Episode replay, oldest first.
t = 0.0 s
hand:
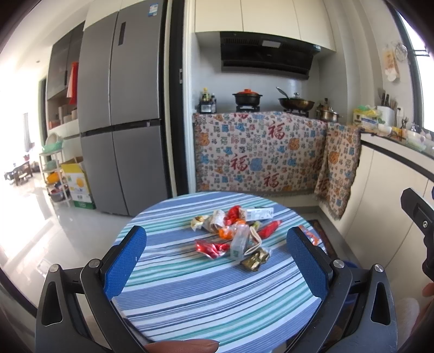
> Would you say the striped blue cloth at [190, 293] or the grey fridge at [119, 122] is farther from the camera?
The grey fridge
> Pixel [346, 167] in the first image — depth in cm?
80.7 cm
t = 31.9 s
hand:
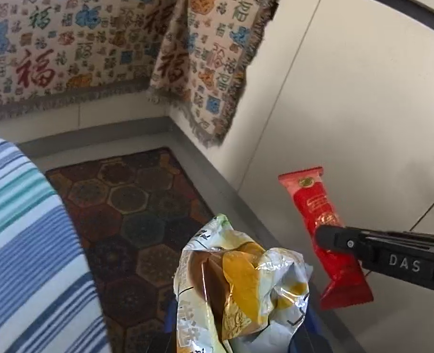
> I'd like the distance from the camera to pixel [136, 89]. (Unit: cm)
91.5 cm
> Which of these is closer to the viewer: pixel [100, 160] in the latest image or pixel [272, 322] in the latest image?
Pixel [272, 322] in the latest image
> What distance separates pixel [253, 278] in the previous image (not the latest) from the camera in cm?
33.4 cm
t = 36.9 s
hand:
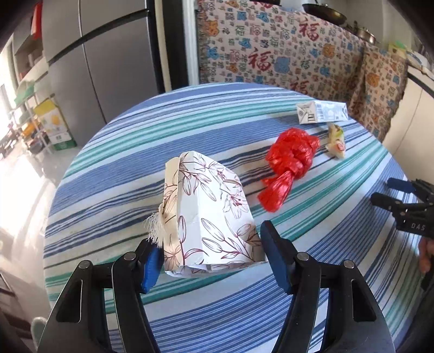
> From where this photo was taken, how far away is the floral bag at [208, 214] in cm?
9.6 cm
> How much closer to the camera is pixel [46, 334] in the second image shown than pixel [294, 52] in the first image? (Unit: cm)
90.2 cm
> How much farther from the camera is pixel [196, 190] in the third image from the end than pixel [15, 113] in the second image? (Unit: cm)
49.1 cm
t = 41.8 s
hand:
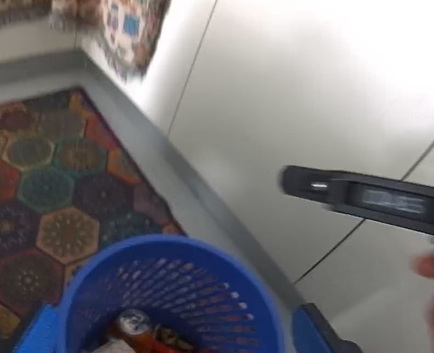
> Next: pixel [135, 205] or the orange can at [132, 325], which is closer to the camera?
The orange can at [132, 325]
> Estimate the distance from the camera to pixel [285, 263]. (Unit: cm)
55.3 cm
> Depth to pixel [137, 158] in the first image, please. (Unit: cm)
106.6 cm
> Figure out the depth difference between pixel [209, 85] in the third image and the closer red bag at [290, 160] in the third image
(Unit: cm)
23.8 cm
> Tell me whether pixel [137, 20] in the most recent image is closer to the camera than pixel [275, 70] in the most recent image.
Nope
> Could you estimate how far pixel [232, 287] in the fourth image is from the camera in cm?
37.0 cm
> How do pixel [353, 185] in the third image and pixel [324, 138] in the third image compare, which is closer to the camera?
Pixel [353, 185] in the third image
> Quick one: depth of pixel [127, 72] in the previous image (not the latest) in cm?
64.9 cm
